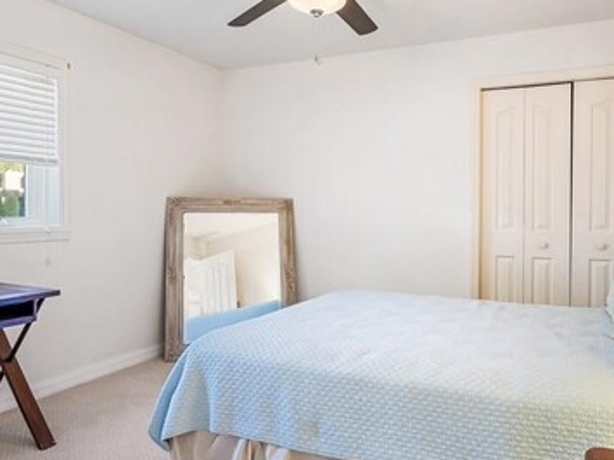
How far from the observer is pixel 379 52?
155 inches

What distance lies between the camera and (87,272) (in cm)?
352

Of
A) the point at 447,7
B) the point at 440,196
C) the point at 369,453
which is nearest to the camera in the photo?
the point at 369,453

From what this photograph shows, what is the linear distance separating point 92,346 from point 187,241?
1016 millimetres

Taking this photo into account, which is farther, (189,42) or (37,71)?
(189,42)

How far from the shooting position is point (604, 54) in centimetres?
319

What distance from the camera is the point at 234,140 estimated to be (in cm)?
465

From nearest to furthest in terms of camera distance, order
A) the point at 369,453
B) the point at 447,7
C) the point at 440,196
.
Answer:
the point at 369,453
the point at 447,7
the point at 440,196

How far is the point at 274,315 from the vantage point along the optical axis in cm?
245

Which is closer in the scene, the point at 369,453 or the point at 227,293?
the point at 369,453

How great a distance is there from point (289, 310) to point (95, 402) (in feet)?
4.90

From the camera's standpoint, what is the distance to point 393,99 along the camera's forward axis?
3.91 meters

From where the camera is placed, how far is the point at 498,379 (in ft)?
5.32

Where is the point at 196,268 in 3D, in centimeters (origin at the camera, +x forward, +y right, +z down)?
(411, -87, 30)

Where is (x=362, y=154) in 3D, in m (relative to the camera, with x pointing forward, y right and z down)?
(4.07, 0.46, -0.62)

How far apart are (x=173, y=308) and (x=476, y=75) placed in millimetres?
2918

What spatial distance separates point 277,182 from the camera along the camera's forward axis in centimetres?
446

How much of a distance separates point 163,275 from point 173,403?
7.12 ft

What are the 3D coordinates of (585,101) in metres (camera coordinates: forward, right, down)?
(3.28, 1.91, -0.89)

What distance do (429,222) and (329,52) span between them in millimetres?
1599

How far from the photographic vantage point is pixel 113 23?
3.50 meters

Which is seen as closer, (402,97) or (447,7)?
(447,7)

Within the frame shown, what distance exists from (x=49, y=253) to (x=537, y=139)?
3.34m
